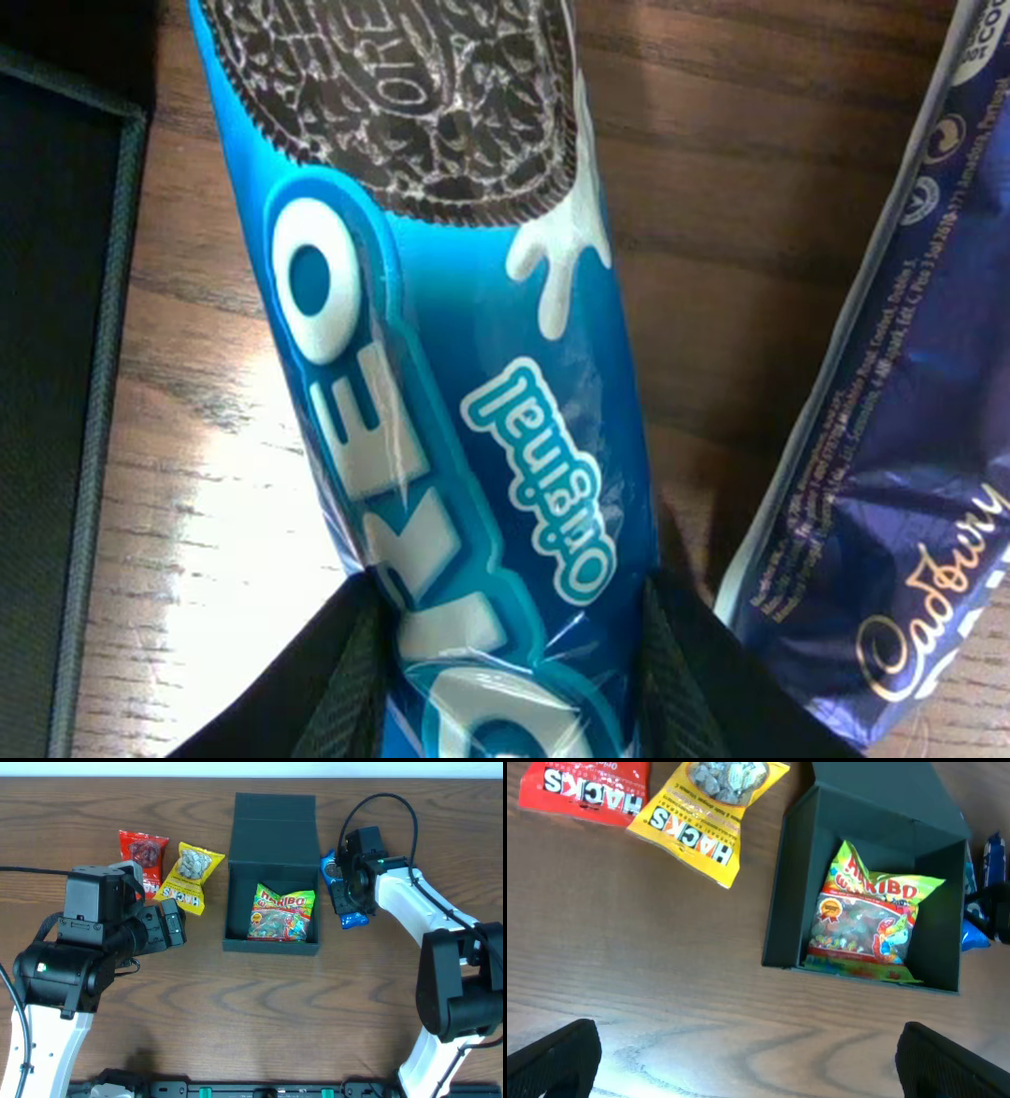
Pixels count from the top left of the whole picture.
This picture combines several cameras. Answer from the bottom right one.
TCP to the container seen at <788, 872> along tool axis ... 25.8 cm
the container seen at <788, 872> side-to-side offset ... 4.5 cm right
